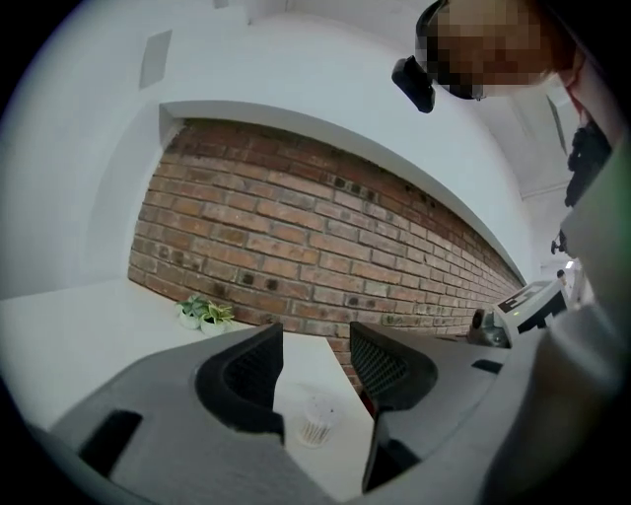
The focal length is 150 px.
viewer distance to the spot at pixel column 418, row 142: 17 inches.
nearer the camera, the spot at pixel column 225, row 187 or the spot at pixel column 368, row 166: The spot at pixel column 225, row 187.
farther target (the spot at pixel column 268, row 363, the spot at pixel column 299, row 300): The spot at pixel column 299, row 300.
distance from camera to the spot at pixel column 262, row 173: 18 inches.
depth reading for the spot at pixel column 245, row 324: 17 inches.
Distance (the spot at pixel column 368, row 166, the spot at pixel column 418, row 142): 9 inches.
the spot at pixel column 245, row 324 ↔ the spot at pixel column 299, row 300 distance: 8 inches.
